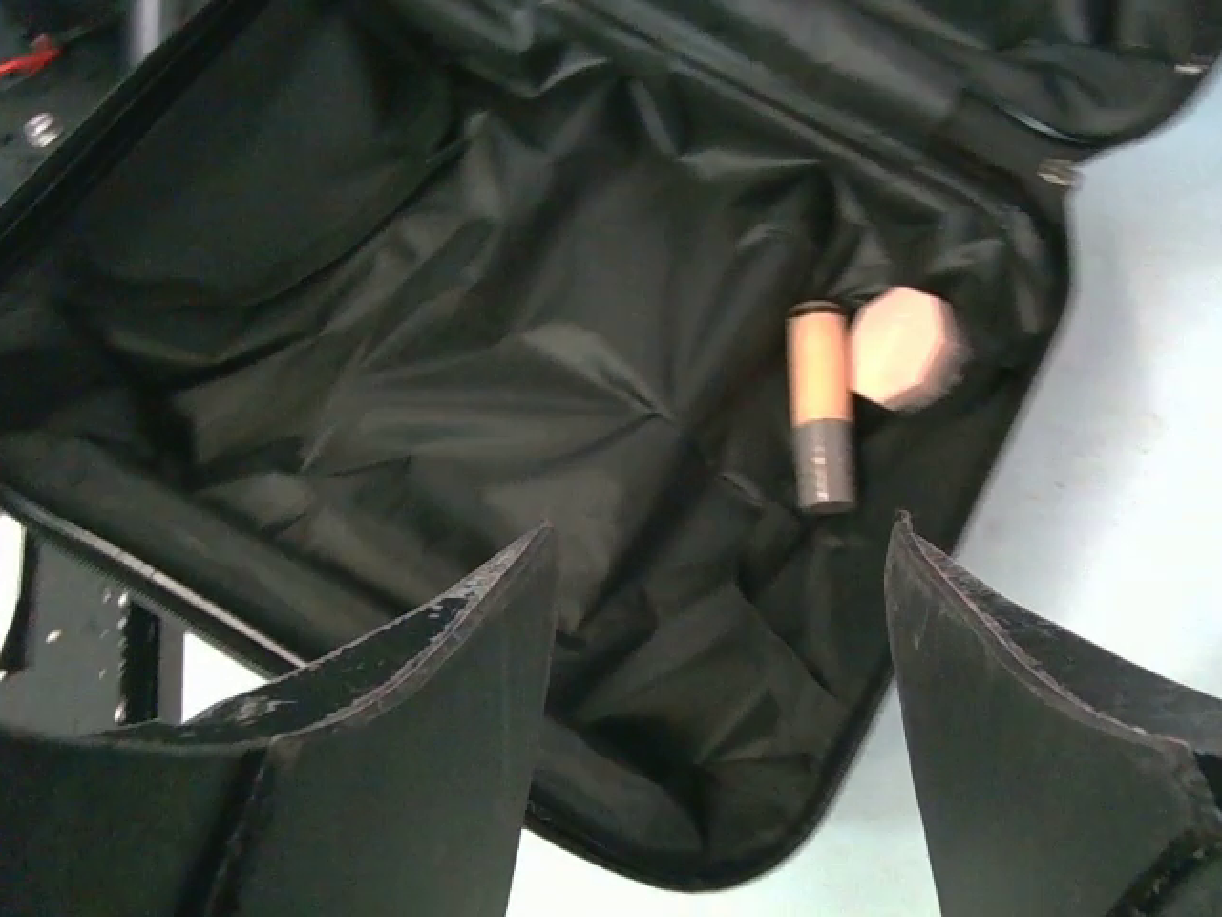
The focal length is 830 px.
[request] After spinning the image a full circle, would the pink octagonal compact seen at (905,346) lie right or left of centre?
[reply] right
[request] Would turning the camera left swing it away from or toward the pink octagonal compact seen at (905,346)?
[reply] away from
